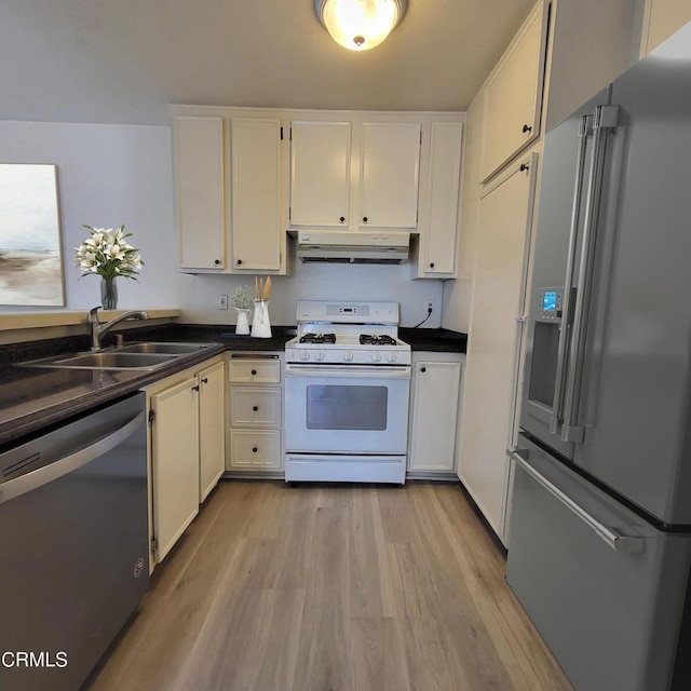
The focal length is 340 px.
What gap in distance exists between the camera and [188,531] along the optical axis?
5.80ft

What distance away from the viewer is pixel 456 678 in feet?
3.59

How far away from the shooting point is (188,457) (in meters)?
1.62

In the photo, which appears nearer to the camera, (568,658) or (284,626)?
(568,658)

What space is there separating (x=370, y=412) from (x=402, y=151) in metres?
1.75

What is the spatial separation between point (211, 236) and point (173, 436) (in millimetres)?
1466

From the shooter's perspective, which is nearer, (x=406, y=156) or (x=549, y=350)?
(x=549, y=350)

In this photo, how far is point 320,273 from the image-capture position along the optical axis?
8.87 feet

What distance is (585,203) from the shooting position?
3.08ft

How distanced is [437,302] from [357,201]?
1002 millimetres

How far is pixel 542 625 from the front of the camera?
109 cm

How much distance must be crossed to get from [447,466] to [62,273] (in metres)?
3.20

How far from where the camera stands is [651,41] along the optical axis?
1259mm

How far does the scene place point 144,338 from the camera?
7.45ft

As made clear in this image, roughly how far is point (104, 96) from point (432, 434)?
3053 millimetres

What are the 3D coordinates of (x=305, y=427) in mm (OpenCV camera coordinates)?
(-256, 514, 2156)

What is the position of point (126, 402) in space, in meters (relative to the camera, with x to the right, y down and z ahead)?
(-0.72, 0.19, 1.13)

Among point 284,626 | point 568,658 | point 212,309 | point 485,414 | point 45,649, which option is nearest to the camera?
point 45,649

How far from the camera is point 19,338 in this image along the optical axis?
1397 millimetres

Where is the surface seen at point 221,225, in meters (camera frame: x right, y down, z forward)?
(-0.85, -0.83, 2.35)

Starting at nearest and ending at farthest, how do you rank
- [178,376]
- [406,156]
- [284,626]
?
1. [284,626]
2. [178,376]
3. [406,156]

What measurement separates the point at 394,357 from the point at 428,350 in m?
0.24

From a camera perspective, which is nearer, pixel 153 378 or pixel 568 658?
pixel 568 658
